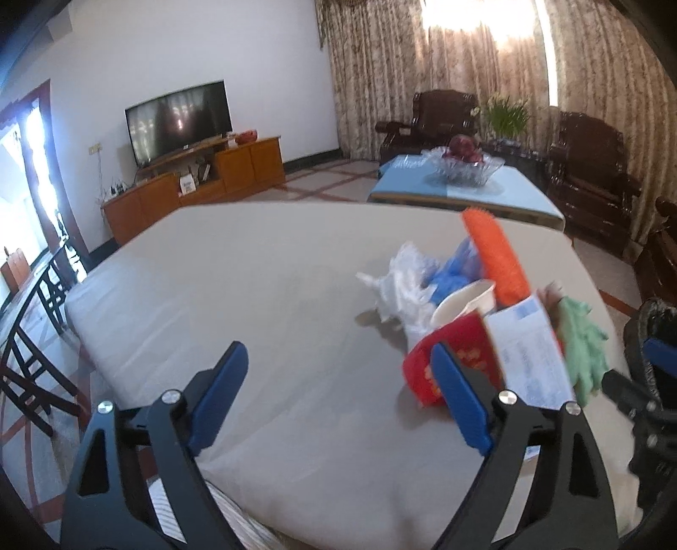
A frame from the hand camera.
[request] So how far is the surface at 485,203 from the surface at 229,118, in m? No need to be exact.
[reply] Somewhere around 2.8 m.
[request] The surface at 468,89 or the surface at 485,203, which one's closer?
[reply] That would be the surface at 485,203.
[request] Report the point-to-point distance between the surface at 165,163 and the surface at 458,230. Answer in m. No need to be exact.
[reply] approx 2.8 m
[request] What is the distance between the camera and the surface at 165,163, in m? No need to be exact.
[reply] Estimated at 2.0 m.
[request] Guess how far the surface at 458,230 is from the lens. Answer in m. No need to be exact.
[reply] 0.5 m, roughly.
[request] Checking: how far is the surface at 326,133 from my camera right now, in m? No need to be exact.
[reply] It's roughly 3.5 m from the lens.
